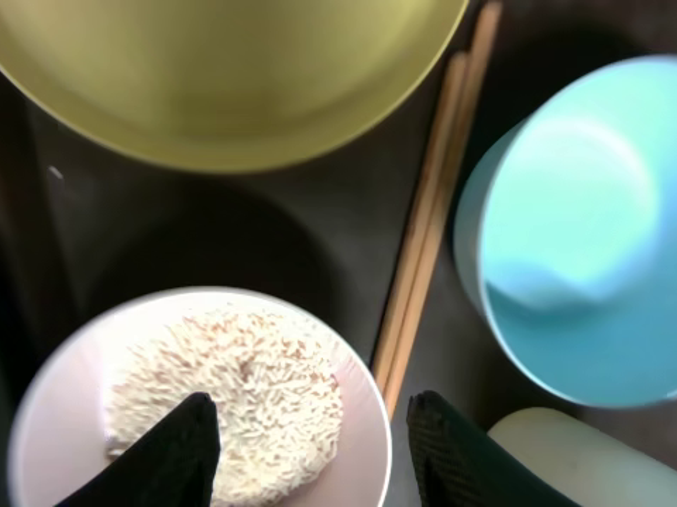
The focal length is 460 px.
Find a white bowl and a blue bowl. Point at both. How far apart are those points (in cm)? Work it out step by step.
White bowl: at (41, 471), depth ≈ 15.3 cm
Blue bowl: at (605, 224), depth ≈ 20.0 cm
Difference in the image plane ≈ 23.7 cm
Depth difference = 20.0 − 15.3 = 4.7 cm
Straight-line distance = √(difference in the image plane² + depth difference²) = √(23.7² + 4.7²) = 24.2 cm
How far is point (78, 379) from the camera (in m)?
0.164
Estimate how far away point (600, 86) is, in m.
0.154
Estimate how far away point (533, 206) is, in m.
0.196
